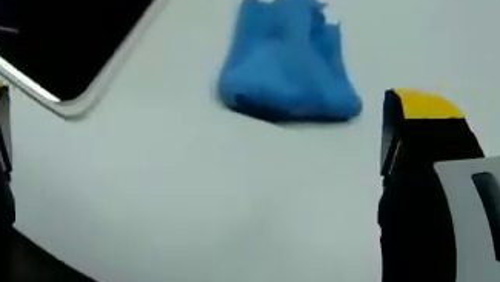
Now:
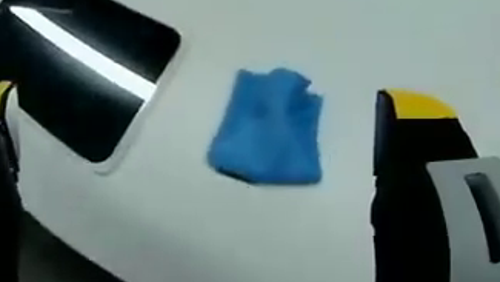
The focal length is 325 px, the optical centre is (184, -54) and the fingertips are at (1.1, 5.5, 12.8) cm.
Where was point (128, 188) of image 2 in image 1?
[110, 135]
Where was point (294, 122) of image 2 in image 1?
[317, 48]
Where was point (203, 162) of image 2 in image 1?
[210, 96]
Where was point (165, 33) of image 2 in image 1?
out of view
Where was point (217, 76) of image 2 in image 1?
[217, 8]
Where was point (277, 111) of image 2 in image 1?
[298, 32]
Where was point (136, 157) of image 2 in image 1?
[120, 94]
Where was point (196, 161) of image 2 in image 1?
[200, 95]
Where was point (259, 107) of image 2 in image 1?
[275, 28]
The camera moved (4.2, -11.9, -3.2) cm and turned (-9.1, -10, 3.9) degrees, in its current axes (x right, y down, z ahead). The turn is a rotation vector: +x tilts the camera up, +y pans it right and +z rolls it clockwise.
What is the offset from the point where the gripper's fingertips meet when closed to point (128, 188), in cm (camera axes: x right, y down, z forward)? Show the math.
Match in image 1: (110, 135)
Lens distortion: too large to triangulate
Estimated depth ≈ 21.8 cm
Right of the camera ≈ -4.8 cm
Down from the camera ≈ 20.7 cm
From the fingertips = (right, down, depth) − fingertips = (-4.8, 20.7, 21.8) − (1.1, 5.5, 12.8) = (-5.9, 15.2, 9.0) cm
Would the fingertips close on that exact spot? no
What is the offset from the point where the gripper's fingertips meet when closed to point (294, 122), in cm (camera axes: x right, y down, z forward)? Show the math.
Match in image 1: (317, 48)
Lens distortion: too large to triangulate
Estimated depth ≈ 23.2 cm
Right of the camera ≈ 9.2 cm
Down from the camera ≈ 14.7 cm
From the fingertips = (right, down, depth) − fingertips = (9.2, 14.7, 23.2) − (1.1, 5.5, 12.8) = (8.1, 9.2, 10.4) cm
Would the fingertips close on that exact spot? no
